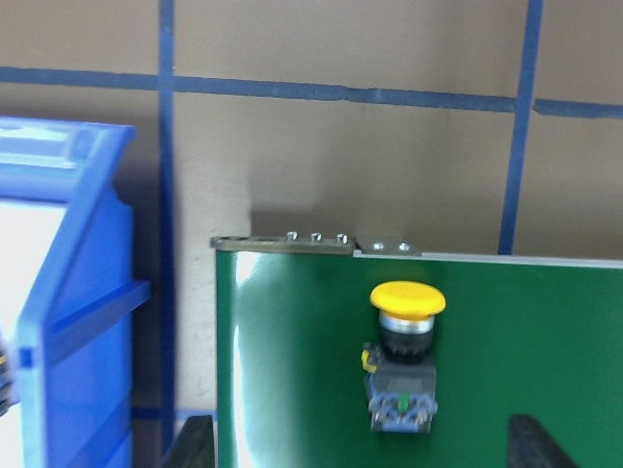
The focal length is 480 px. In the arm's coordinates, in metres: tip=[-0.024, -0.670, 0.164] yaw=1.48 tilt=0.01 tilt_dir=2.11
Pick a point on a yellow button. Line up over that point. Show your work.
Yellow button: at (409, 301)
Going straight down, the gripper lands at: (348, 328)
Offset right in the picture ≈ 0.033 m
Offset up in the picture ≈ 0.018 m
Picture right, in the arm's axes = (cos(yaw), sin(yaw)) = (cos(1.48), sin(1.48)) = (0.091, 0.996)
Picture up, in the arm's axes = (-sin(yaw), cos(yaw)) = (-0.996, 0.091)
Move = offset right · picture right + offset up · picture up = 0.033 · (0.091, 0.996) + 0.018 · (-0.996, 0.091) = (-0.015, 0.035) m
Goal = tip + move = (-0.024, -0.670) + (-0.015, 0.035) = (-0.039, -0.635) m
Distance to move = √((-0.015)² + 0.035²) = 0.038 m
Lined up to begin with (within 0.02 m)? 0.038 ≥ 0.02, so no
